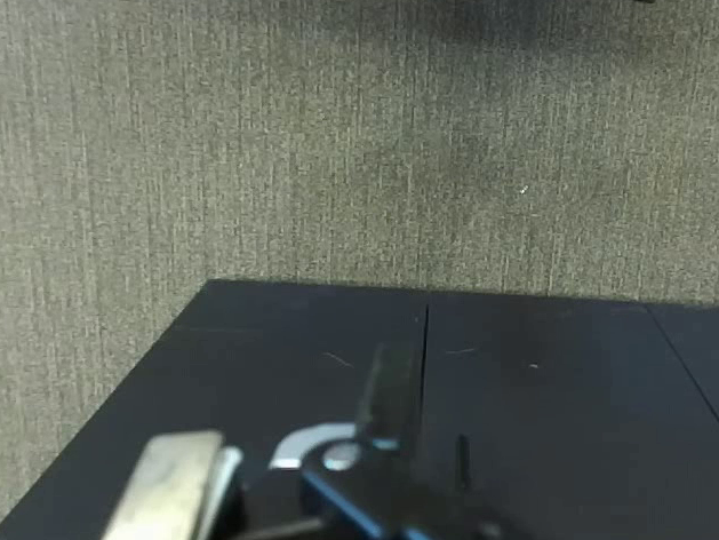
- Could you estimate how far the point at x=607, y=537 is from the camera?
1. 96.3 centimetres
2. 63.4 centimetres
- 2
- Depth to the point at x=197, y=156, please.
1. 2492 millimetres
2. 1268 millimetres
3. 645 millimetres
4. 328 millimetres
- 2
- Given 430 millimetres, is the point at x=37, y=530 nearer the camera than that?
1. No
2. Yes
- 1
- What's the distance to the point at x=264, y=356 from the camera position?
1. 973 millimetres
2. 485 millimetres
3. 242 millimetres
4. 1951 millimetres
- 1
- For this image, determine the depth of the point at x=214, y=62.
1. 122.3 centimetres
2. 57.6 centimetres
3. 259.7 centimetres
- 1
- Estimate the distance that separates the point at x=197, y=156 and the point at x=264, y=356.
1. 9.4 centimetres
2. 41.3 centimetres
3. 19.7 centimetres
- 2
